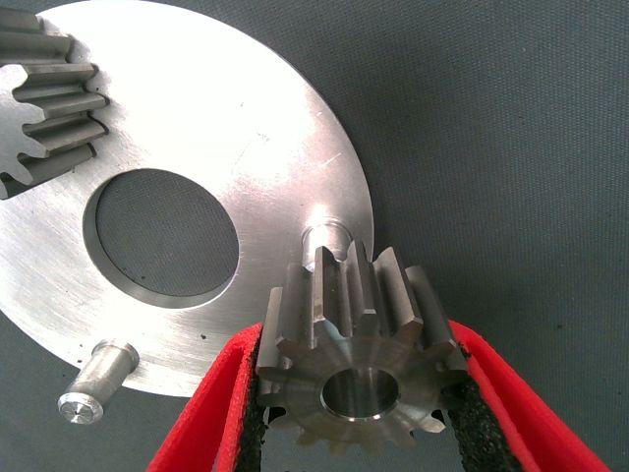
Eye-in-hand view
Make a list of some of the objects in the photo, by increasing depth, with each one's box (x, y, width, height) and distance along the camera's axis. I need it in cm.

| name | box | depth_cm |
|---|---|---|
| round metal plate | [0, 1, 372, 394] | 10.4 |
| metal pin | [58, 339, 82, 85] | 12.0 |

